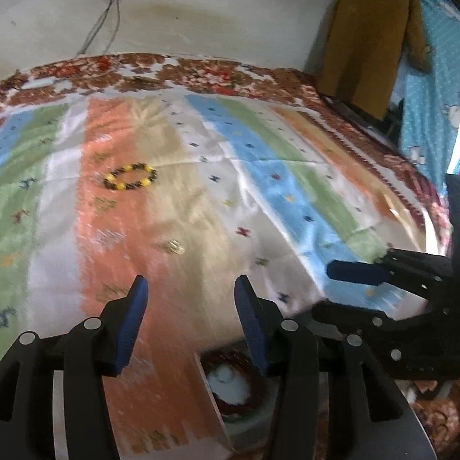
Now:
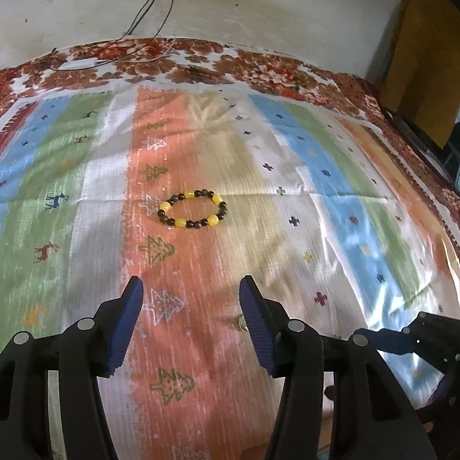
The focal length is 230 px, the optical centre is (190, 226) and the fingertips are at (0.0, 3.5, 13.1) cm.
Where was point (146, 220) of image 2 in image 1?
[95, 187]
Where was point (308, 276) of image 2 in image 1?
[229, 215]
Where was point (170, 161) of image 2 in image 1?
[114, 148]
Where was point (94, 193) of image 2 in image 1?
[55, 174]
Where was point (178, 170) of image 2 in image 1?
[120, 153]
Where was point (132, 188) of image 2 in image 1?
[84, 168]
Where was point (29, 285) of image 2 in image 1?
[6, 240]
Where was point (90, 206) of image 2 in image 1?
[53, 183]
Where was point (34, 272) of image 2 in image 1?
[9, 231]
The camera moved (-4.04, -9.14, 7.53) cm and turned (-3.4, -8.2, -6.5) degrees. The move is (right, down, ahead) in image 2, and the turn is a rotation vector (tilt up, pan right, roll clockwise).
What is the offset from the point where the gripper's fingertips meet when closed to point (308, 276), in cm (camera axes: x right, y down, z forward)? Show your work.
Match in image 1: (229, 215)
Lens distortion: too large to triangulate
Estimated depth ≈ 26.1 cm
Right of the camera ≈ 15.1 cm
Down from the camera ≈ 6.4 cm
Offset = (right, down, depth) − fingertips = (15.1, 6.4, 26.1) − (0.0, 3.5, 13.1) = (15.1, 2.9, 13.0) cm
Between the fingers? no
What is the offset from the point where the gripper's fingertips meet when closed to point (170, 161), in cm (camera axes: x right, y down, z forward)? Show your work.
Match in image 1: (114, 148)
Lens distortion: too large to triangulate
Estimated depth ≈ 35.7 cm
Right of the camera ≈ -3.2 cm
Down from the camera ≈ -10.3 cm
Offset = (right, down, depth) − fingertips = (-3.2, -10.3, 35.7) − (0.0, 3.5, 13.1) = (-3.2, -13.8, 22.6) cm
Between the fingers? no
